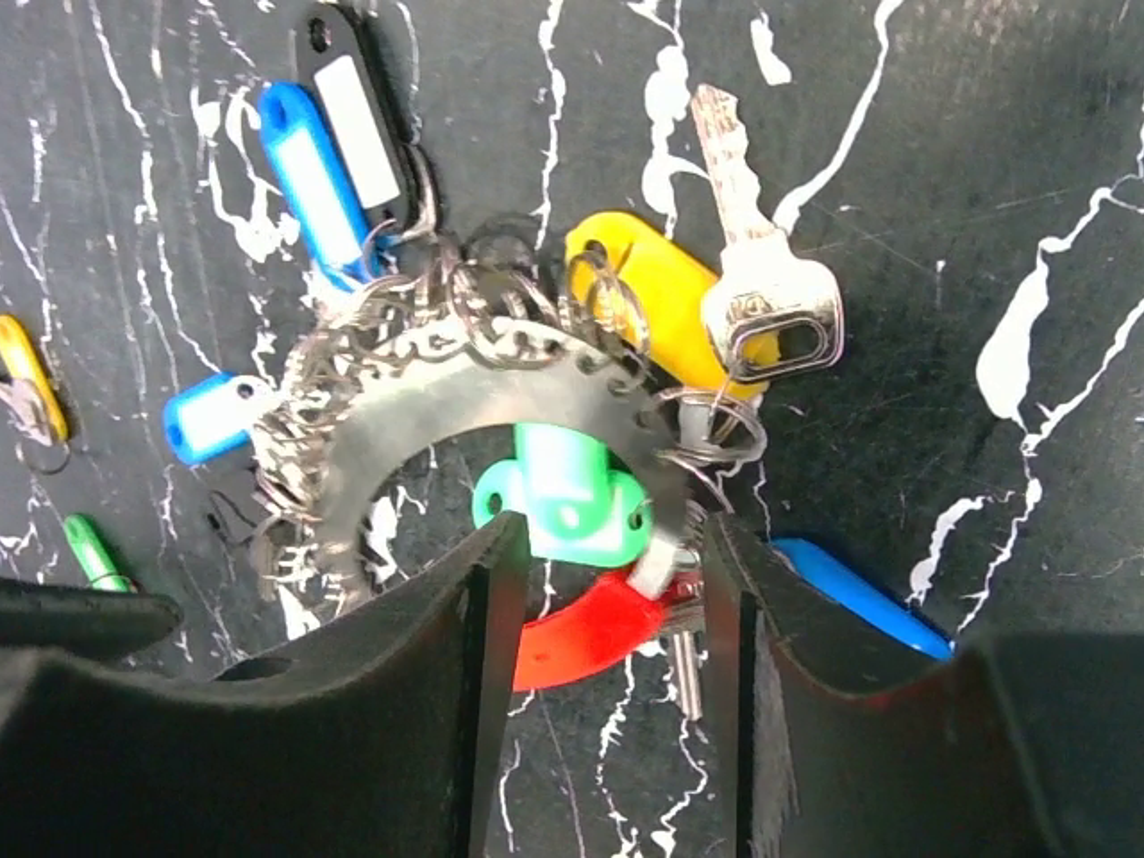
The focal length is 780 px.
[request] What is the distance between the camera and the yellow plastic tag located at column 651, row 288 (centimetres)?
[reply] 15.2 centimetres
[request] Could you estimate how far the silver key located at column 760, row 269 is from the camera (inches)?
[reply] 5.6 inches
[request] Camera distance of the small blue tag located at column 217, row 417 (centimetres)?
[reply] 23.4 centimetres
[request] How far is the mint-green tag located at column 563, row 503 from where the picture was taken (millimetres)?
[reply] 172 millimetres
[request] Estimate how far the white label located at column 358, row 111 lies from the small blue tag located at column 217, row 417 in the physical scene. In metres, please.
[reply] 0.114 metres
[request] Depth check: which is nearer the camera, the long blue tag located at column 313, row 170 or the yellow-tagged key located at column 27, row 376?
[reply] the long blue tag
